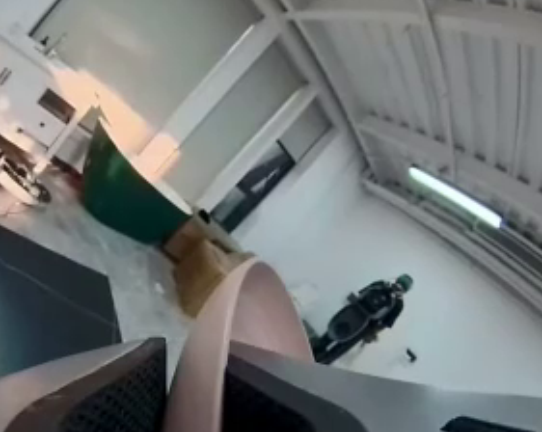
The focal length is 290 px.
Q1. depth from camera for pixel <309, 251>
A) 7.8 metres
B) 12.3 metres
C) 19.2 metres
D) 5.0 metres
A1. D) 5.0 metres

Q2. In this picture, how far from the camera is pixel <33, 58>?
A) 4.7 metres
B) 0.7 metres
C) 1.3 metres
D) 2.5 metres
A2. C) 1.3 metres

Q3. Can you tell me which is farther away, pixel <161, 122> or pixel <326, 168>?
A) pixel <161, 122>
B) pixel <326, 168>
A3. B) pixel <326, 168>

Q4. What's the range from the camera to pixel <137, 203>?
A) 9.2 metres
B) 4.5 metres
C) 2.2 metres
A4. C) 2.2 metres

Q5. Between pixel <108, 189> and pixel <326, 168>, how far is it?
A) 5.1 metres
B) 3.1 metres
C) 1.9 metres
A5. B) 3.1 metres

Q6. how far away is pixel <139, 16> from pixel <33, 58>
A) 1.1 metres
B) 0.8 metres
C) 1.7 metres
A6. A) 1.1 metres

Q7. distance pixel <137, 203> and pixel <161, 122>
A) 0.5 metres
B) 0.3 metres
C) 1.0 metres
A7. C) 1.0 metres

